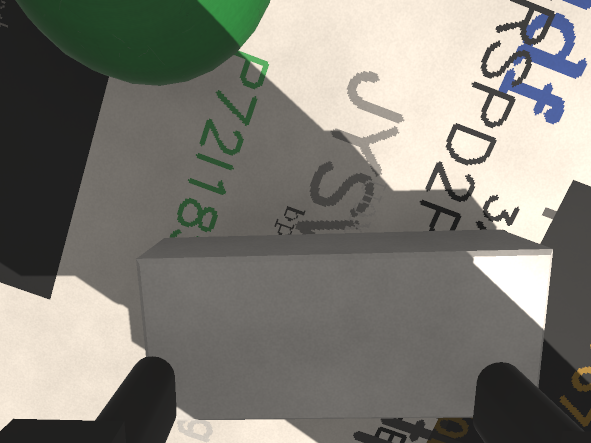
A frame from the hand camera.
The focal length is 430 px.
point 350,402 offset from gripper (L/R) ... right 0.4 in
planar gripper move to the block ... right 0.2 in; up 0.6 in
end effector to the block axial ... 0.5 in
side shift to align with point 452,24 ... right 1.7 in
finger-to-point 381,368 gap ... 0.9 in
